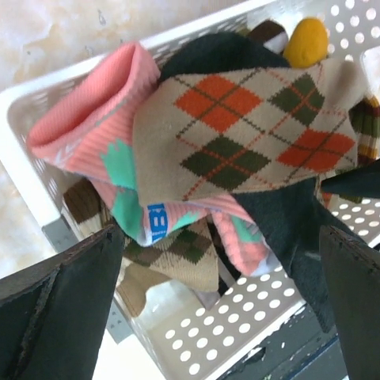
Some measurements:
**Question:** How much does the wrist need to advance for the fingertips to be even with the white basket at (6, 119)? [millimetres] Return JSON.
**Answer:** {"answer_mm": 45}

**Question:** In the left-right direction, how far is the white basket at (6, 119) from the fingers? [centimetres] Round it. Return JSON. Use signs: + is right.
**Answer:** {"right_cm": -10}

